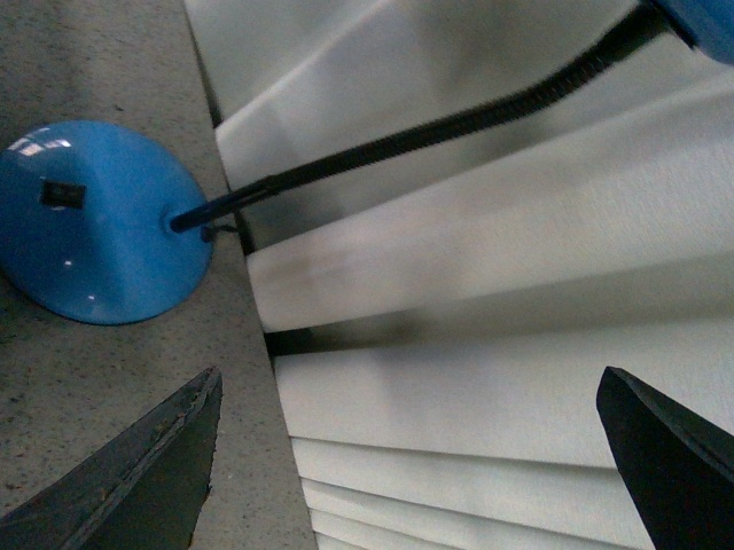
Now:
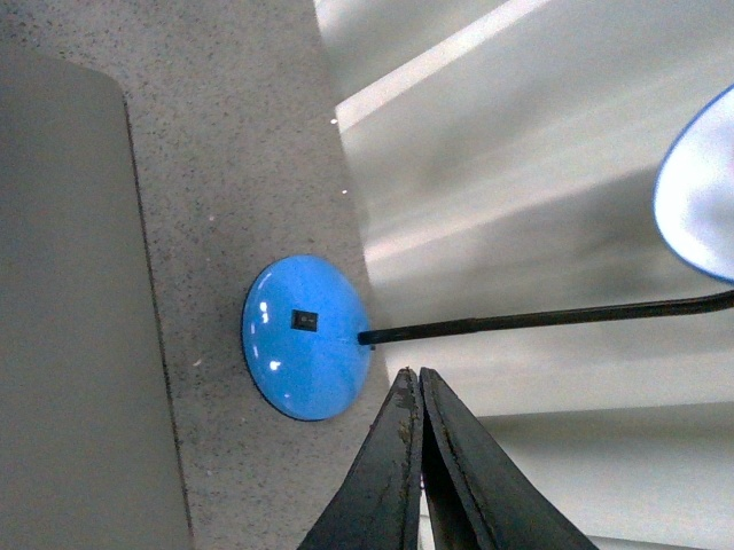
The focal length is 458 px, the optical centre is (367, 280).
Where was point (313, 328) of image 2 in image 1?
[78, 204]
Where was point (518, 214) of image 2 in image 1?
[349, 37]
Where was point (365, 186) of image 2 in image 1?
[219, 49]
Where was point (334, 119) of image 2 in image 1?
out of view
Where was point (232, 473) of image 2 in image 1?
out of view
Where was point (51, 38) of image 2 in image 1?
out of view
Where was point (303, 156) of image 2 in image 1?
[108, 0]
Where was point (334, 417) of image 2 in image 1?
[152, 322]
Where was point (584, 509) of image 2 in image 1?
[437, 417]
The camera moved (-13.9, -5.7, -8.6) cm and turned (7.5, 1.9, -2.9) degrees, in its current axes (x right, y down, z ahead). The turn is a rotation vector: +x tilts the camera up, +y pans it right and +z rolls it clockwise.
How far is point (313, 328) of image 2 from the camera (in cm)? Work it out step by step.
In image 1: (78, 204)
Lens distortion: small
Corrected for the turn = (78, 204) rotated by (-7.5, -1.9, 2.9) degrees = (64, 249)
Disparity in x = 64 - 313 = -249 px
Pixels from centre = 64 - 367 = -303 px
Depth = (focal length * move right - pixels from centre * move ahead) / disparity = (458 * (-13.9) - (-303) * (-8.6)) / (-249) = (-6366.2 - 2605.8) / (-249) = -8972 / (-249) = 36.0 cm
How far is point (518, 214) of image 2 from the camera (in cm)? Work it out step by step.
In image 1: (349, 37)
Lens distortion: small
Corrected for the turn = (349, 37) rotated by (-7.5, -1.9, 2.9) degrees = (345, 108)
Disparity in x = 345 - 518 = -173 px
Pixels from centre = 345 - 367 = -22 px
Depth = (focal length * move right - pixels from centre * move ahead) / disparity = (458 * (-13.9) - (-22) * (-8.6)) / (-173) = (-6366.2 - 189.2) / (-173) = -6555.4 / (-173) = 37.9 cm
